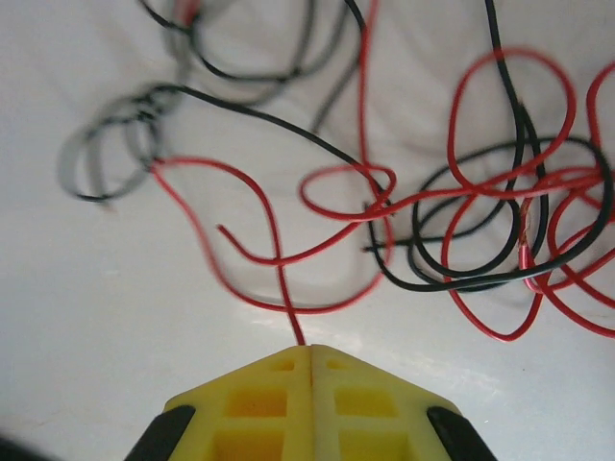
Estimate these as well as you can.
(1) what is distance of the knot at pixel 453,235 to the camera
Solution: 19.0 centimeters
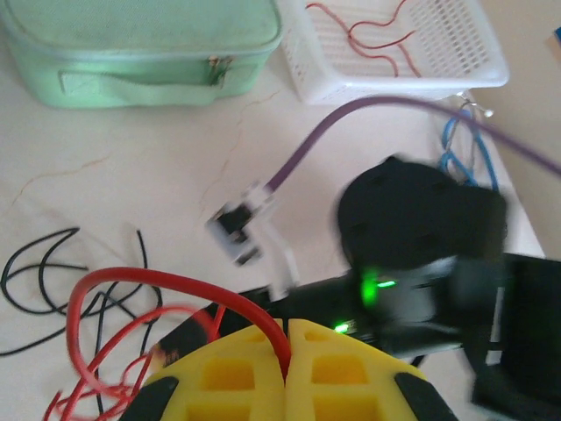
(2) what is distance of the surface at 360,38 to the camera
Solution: 54.7 centimeters
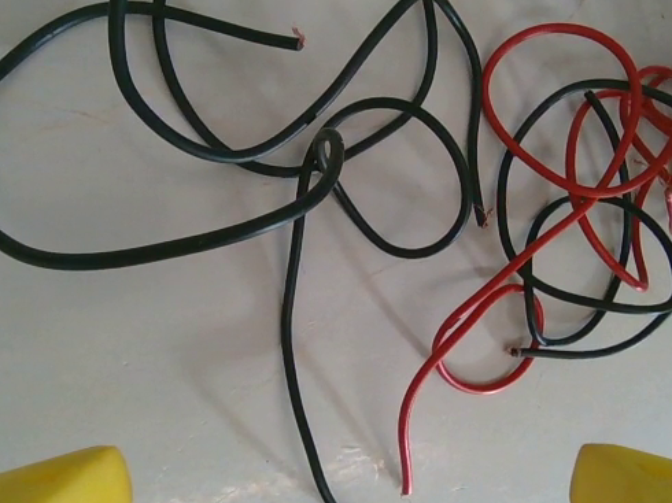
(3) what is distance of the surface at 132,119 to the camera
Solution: 14.7 centimeters
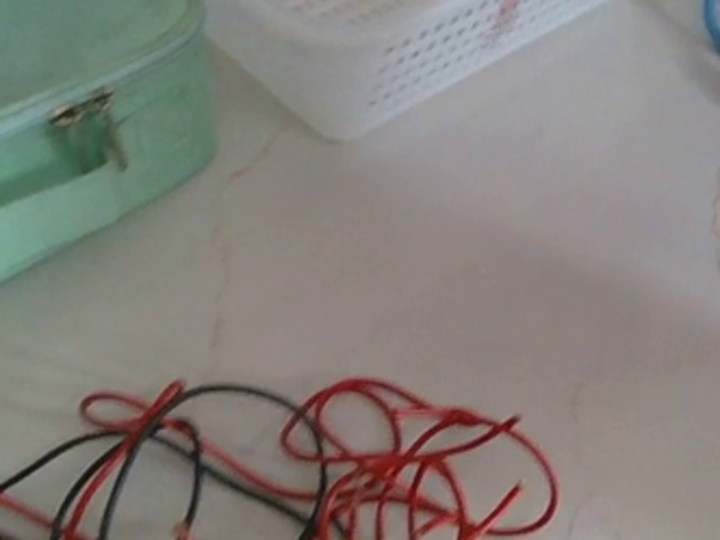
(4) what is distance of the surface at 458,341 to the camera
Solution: 39.5 centimeters
